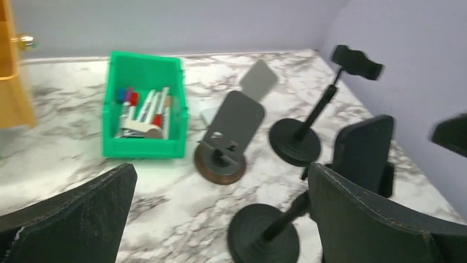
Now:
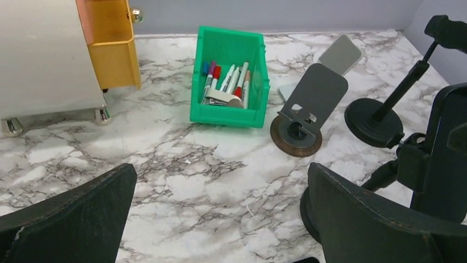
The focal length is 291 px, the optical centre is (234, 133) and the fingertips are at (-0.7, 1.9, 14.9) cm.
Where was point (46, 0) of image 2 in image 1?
out of view
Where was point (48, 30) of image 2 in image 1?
out of view
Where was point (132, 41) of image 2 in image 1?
[15, 76]
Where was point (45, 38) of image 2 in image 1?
out of view
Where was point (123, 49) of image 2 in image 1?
[2, 86]
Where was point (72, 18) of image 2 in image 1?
out of view
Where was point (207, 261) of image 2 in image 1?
out of view
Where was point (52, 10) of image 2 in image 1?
out of view
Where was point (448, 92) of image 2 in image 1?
[349, 132]
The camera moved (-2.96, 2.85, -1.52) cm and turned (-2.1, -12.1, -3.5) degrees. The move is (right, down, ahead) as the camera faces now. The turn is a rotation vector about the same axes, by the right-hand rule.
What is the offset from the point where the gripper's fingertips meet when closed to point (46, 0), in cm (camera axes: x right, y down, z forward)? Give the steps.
In image 1: out of view, so can't triangulate
Estimated depth ≈ 28.2 cm
Right of the camera ≈ -18.6 cm
Down from the camera ≈ -13.1 cm
From the fingertips = (right, down, depth) - fingertips = (-18.6, -13.1, 28.2) - (-0.7, 1.9, 14.9) = (-17.9, -15.0, 13.3) cm
Between the fingers? no
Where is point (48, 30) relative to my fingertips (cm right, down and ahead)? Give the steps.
In image 1: out of view, so can't triangulate
Estimated depth ≈ 29.3 cm
Right of the camera ≈ -19.0 cm
Down from the camera ≈ -10.5 cm
From the fingertips = (right, down, depth) - fingertips = (-19.0, -10.5, 29.3) - (-0.7, 1.9, 14.9) = (-18.3, -12.4, 14.4) cm
Between the fingers? no
